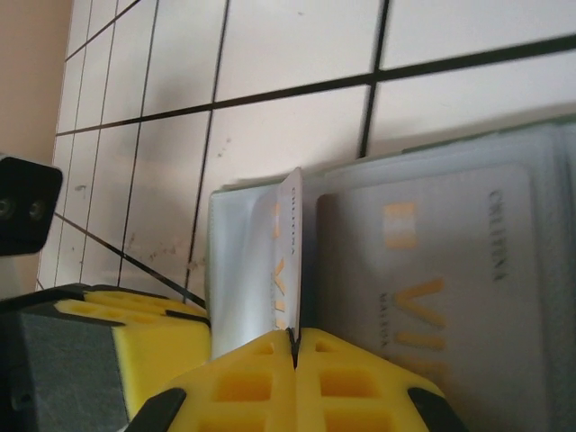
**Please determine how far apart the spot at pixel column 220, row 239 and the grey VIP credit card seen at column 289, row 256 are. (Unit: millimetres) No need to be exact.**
66

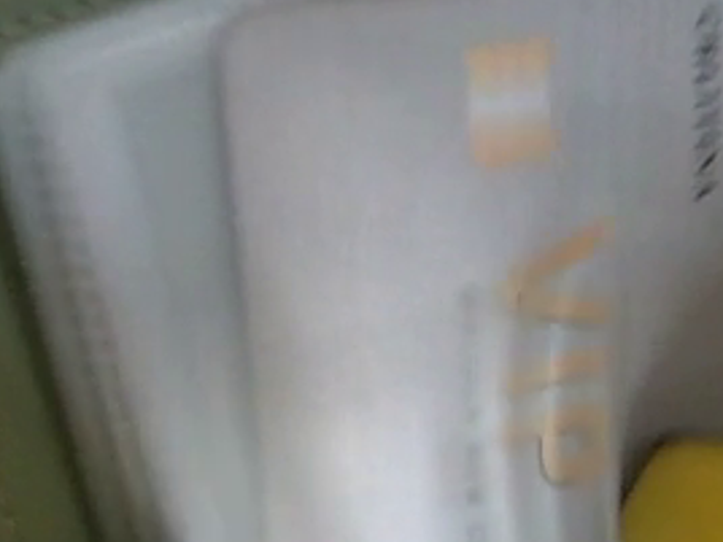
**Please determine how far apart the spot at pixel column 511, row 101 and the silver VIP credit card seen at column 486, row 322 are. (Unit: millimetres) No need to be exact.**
22

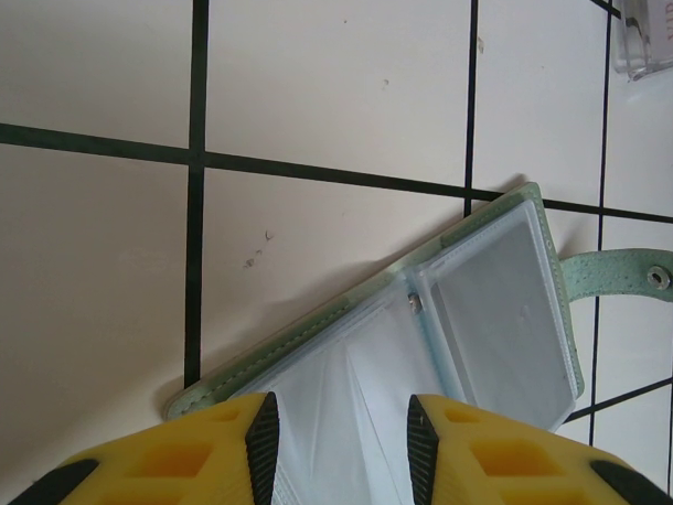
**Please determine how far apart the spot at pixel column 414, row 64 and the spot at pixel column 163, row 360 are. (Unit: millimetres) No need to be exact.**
119

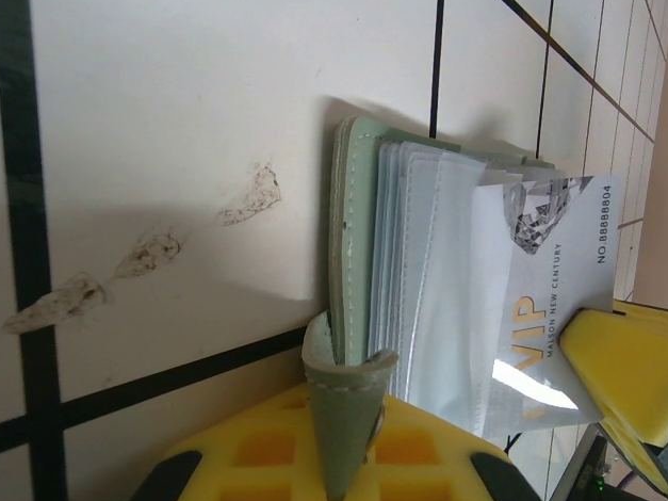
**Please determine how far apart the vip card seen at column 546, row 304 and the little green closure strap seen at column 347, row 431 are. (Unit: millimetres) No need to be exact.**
102

